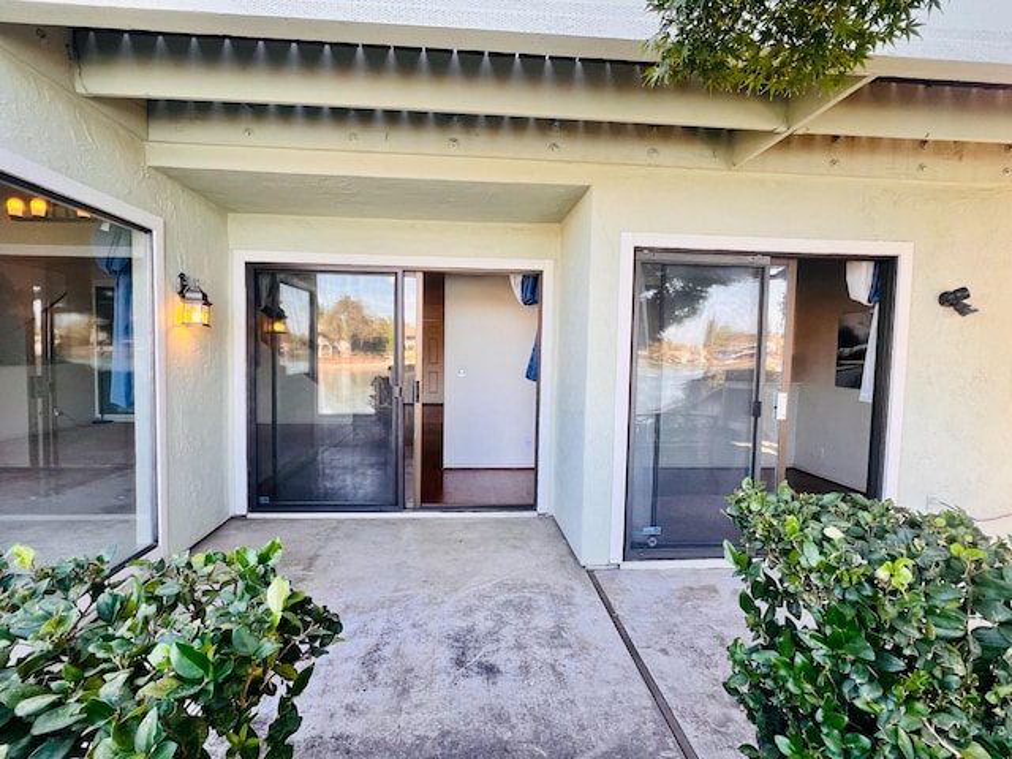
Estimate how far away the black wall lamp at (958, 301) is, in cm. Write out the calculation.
Endpoints: (938, 303), (971, 295)
Physical span ≈ 24.6 cm
Span in the image = √((971 - 938)² + (303 - 295)²) = 34 px
Focal length ≈ 490 px
Distance = focal length · physical span / span in the image = 490 · 24.6 / 34 = 354.5 cm
